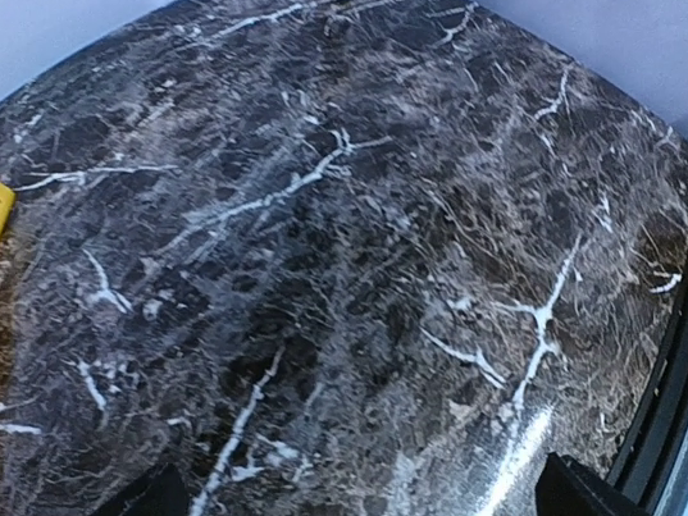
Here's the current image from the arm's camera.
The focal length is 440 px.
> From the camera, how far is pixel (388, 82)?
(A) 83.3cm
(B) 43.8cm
(B)
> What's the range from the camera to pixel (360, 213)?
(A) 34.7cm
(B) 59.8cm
(A)
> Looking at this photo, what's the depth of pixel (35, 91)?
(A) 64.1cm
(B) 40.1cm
(B)
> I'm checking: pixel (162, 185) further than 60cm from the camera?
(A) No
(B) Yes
(A)
